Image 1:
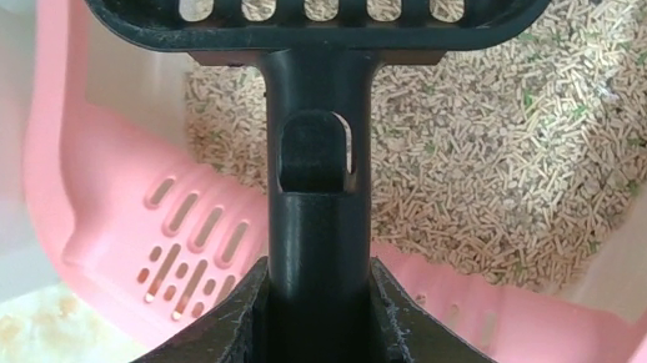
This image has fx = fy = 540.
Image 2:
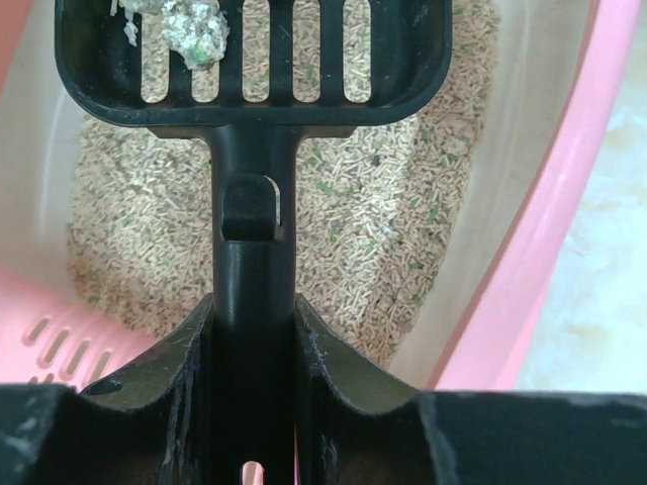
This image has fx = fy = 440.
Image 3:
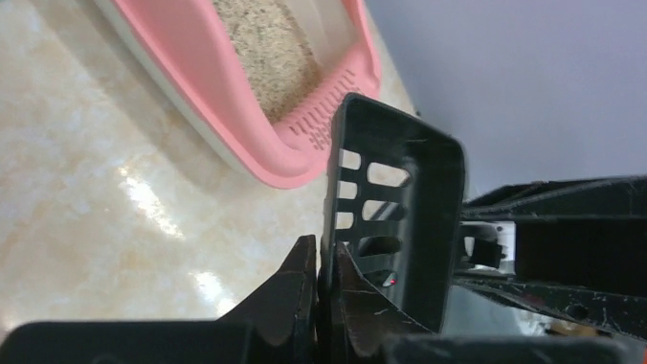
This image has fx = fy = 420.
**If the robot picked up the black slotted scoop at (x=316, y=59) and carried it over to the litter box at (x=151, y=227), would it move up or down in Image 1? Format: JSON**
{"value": "down"}

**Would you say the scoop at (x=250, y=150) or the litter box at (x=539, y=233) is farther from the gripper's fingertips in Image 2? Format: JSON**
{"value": "litter box"}

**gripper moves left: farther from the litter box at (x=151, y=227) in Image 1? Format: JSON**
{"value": false}

